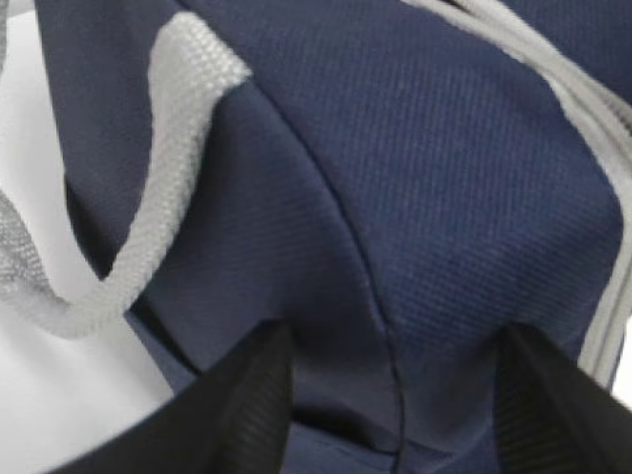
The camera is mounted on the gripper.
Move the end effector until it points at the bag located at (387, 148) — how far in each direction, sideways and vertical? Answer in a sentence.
The sideways and vertical offset from the gripper's axis to the bag is 0.3 cm to the left and 4.8 cm up.

